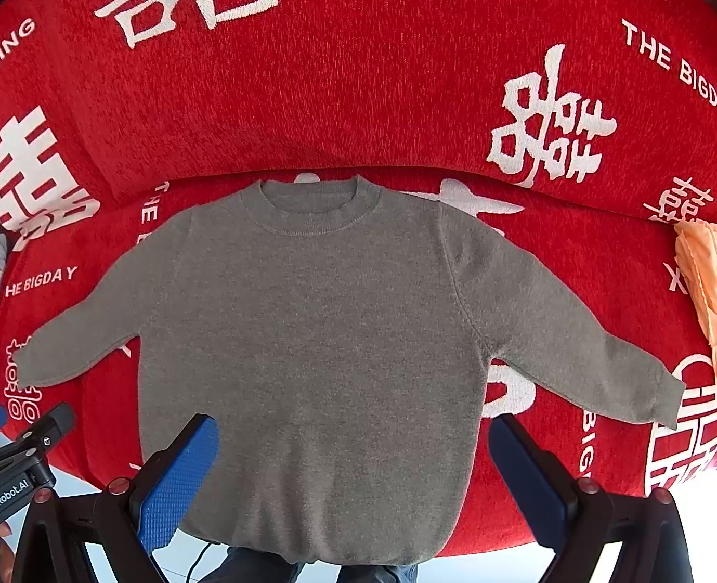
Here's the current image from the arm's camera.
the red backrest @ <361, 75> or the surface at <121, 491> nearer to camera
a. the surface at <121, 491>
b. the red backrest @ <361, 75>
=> a. the surface at <121, 491>
